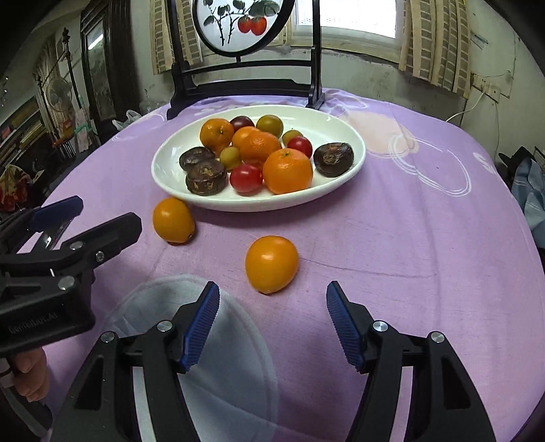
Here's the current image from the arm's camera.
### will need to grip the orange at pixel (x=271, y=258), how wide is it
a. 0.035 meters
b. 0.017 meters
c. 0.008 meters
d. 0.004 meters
a

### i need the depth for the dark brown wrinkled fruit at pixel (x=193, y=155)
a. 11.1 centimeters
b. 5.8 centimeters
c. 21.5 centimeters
c

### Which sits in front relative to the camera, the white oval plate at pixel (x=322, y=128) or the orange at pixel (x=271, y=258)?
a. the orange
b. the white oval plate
a

